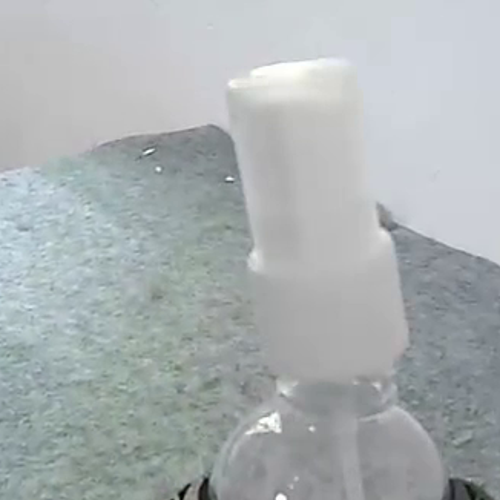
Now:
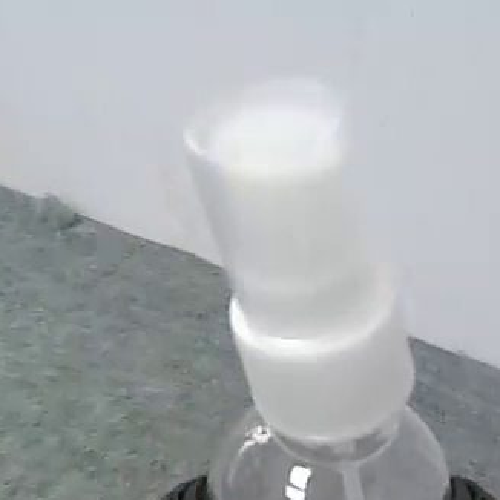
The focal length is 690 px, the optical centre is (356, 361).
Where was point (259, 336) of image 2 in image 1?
moved
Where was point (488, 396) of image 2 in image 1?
out of view
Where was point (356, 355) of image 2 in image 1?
moved
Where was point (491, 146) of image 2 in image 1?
out of view
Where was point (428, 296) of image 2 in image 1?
out of view
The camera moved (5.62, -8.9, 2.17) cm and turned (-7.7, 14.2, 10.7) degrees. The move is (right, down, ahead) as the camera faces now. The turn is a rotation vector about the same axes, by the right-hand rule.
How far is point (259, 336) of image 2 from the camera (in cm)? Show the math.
In image 1: it moved, so can't triangulate
Estimated depth ≈ 10.1 cm
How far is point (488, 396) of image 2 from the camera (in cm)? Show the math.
In image 1: out of view, so can't triangulate
Estimated depth ≈ 45.3 cm
